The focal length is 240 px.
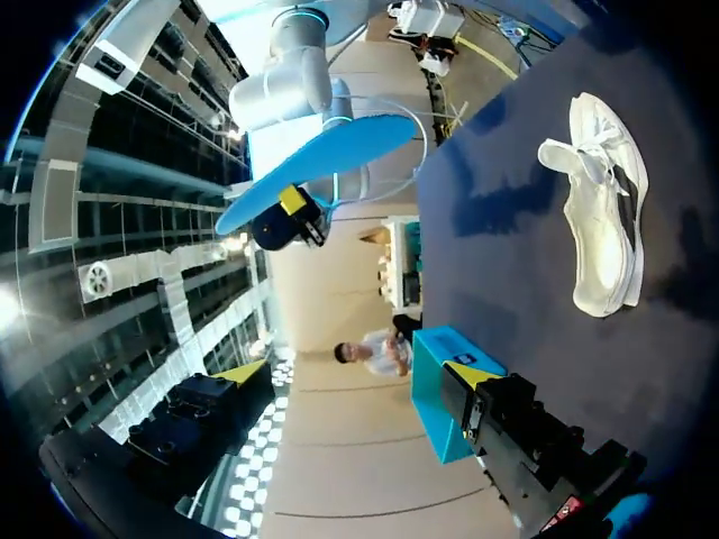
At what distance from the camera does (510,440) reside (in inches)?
1.70

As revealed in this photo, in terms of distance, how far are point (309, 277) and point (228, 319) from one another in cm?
392.5

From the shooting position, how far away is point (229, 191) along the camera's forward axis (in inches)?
211.43

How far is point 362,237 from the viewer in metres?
2.003

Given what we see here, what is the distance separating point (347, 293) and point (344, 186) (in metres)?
2.070

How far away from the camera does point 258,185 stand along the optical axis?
222 mm

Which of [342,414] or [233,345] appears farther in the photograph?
[233,345]

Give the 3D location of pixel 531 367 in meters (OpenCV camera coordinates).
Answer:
(0.363, 0.192, 0.367)

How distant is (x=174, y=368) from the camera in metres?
3.270

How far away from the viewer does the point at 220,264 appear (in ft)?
18.211

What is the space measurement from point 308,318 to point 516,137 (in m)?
2.588

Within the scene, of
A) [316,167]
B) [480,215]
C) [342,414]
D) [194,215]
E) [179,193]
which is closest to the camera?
[316,167]

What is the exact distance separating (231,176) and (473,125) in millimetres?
7233

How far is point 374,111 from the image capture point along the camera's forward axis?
188.5 centimetres

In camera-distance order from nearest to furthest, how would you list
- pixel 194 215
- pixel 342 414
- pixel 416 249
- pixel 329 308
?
pixel 416 249 → pixel 342 414 → pixel 329 308 → pixel 194 215

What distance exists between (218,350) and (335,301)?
14.498ft

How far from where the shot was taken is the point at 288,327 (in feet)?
8.831

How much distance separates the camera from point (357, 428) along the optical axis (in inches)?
77.83

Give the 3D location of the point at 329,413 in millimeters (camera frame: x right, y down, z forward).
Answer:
(-285, 1448, 2172)

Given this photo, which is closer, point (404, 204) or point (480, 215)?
point (480, 215)

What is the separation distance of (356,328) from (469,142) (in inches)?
93.84

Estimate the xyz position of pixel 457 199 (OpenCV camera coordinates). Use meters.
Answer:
(0.315, -0.237, 0.670)
